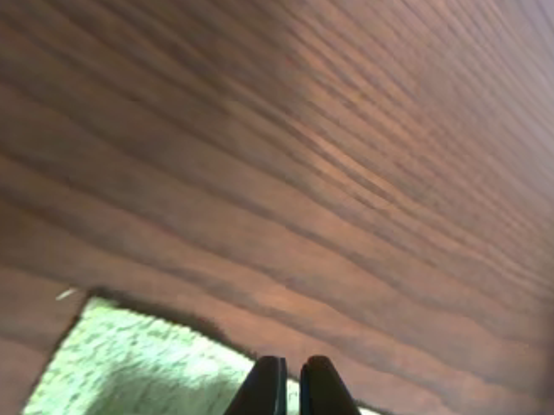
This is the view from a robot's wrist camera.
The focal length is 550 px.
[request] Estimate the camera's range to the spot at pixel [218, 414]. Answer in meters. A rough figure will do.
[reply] 0.16 m.
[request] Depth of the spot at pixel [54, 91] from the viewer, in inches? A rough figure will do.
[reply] Somewhere near 5 in.
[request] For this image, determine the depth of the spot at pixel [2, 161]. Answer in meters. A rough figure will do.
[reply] The camera is 0.11 m from the spot at pixel [2, 161].
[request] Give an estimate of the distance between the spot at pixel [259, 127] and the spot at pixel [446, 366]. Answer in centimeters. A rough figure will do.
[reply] approx 17 cm
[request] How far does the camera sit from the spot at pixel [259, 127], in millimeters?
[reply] I'd say 160 mm.
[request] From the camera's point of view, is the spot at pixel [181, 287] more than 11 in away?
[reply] no
